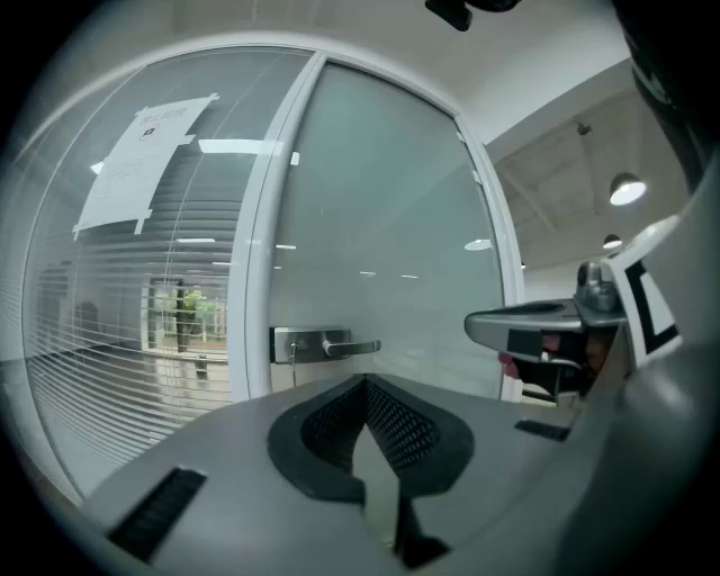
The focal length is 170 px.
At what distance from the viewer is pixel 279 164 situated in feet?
1.069
